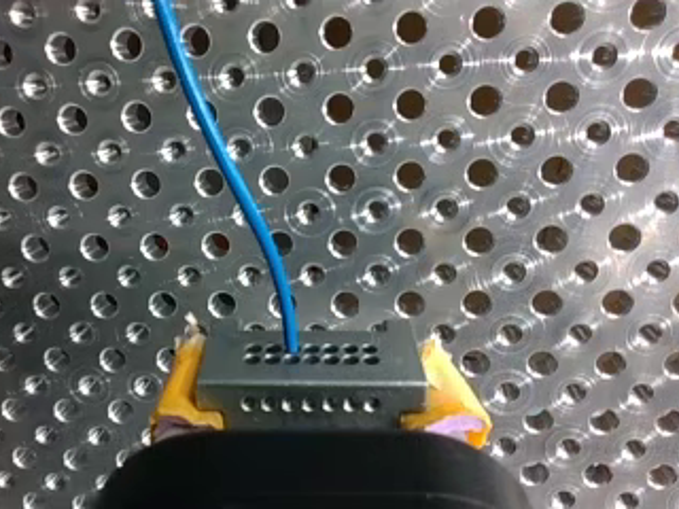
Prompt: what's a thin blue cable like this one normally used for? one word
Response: Wiring

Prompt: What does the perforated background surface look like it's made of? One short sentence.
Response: It looks like it's made of shiny metal.

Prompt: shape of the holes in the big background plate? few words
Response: Round, like circles

Prompt: how far away is the spot at pixel column 332, row 323 from the camera in this shot
(in cm)
Response: Around 20.4 centimeters.

Prompt: depth from camera for the grey connector located at column 310, row 367
(in cm)
Response: Looks like 12.5 centimeters.

Prompt: Which lies at the greater depth: the spot at pixel column 344, row 384 or the spot at pixel column 620, row 276?
Response: The spot at pixel column 620, row 276 is the farther one.

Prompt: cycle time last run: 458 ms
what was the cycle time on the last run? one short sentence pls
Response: The last run's cycle time was 458 ms.

